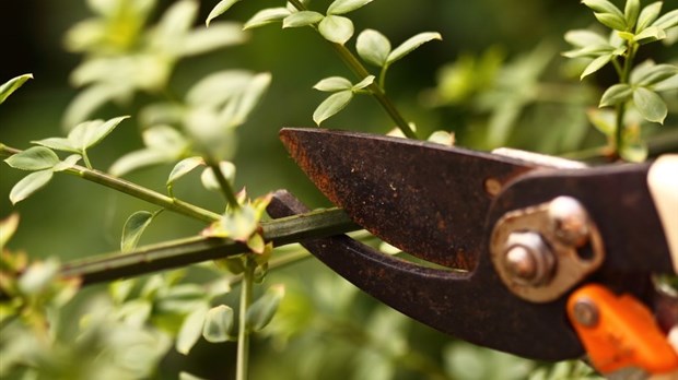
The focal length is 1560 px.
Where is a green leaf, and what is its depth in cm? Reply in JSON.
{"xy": [92, 132], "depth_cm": 34.0}
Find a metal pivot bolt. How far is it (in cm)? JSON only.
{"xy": [528, 259], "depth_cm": 32.0}
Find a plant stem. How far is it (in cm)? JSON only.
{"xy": [222, 182], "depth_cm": 30.0}
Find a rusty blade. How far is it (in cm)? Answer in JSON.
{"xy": [407, 189], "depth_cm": 34.0}
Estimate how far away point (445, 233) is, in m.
0.337
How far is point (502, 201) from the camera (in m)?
0.324
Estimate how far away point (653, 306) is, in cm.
32.1
